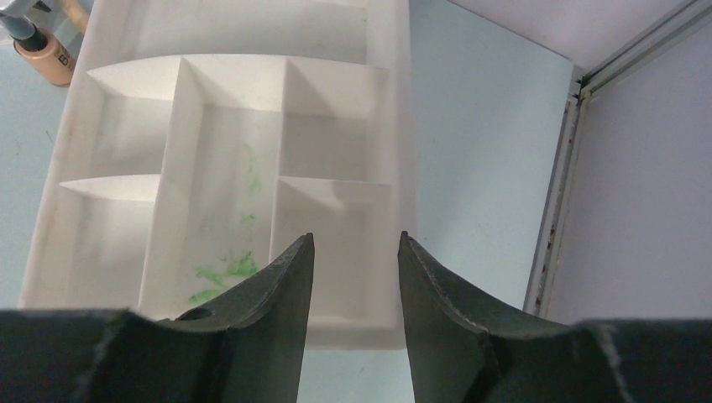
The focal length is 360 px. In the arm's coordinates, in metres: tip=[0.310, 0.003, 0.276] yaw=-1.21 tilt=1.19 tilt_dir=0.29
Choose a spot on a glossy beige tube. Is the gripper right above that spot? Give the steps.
Glossy beige tube: at (53, 62)
Going straight down, the gripper lands at: (339, 257)
Error right in the image ≈ -0.279 m
Error up in the image ≈ 0.218 m
Image right, in the arm's axes = (cos(yaw), sin(yaw)) = (cos(-1.21), sin(-1.21)) = (0.353, -0.936)
Image up, in the arm's axes = (-sin(yaw), cos(yaw)) = (0.936, 0.353)
Move = error right * image right + error up * image up = -0.279 * (0.353, -0.936) + 0.218 * (0.936, 0.353) = (0.106, 0.338) m
Target = tip + move = (0.310, 0.003) + (0.106, 0.338) = (0.416, 0.341) m
Distance to move = sqrt(0.106^2 + 0.338^2) = 0.354 m
Lined up (within 0.02 m)? 0.354 >= 0.02, so no
